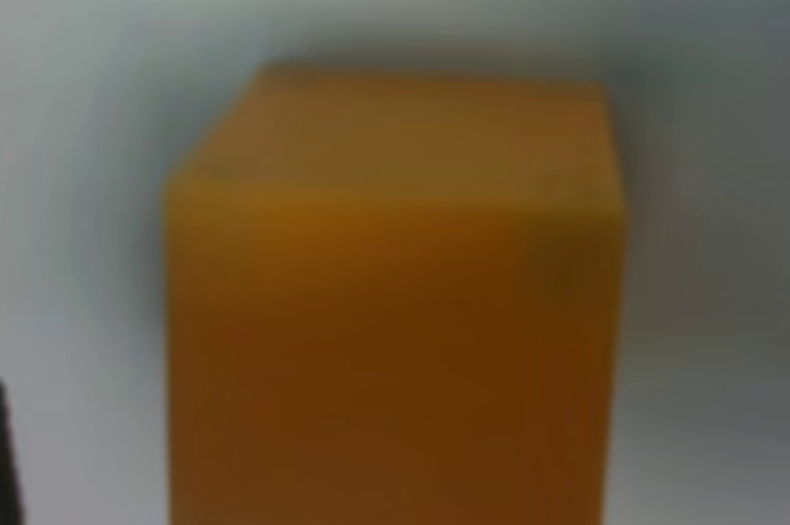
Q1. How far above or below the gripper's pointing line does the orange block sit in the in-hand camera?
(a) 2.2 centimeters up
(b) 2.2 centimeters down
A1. (a) 2.2 centimeters up

